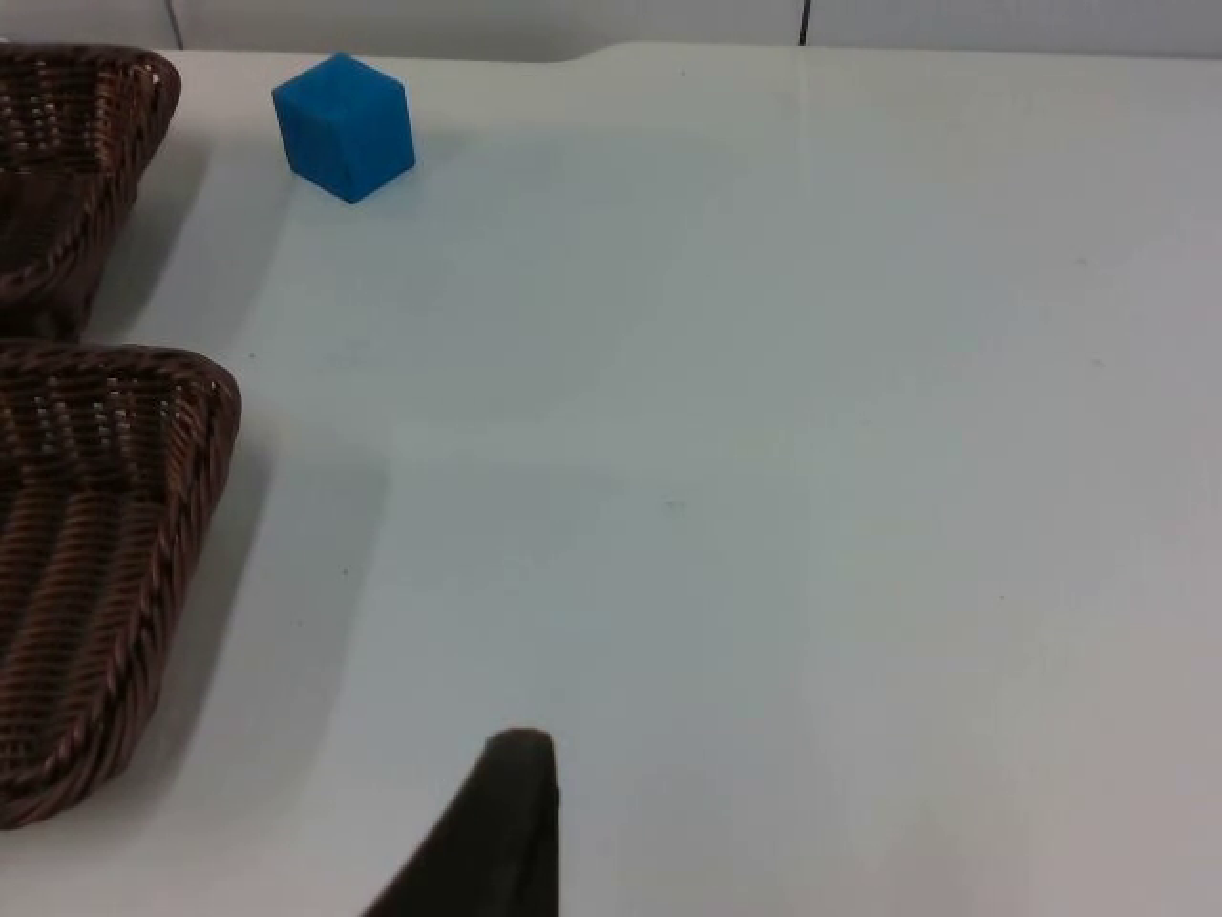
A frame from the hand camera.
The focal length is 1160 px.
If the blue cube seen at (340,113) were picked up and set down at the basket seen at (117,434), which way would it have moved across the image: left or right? left
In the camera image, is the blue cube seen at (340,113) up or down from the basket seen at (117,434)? up
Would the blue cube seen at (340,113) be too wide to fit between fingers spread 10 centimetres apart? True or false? false
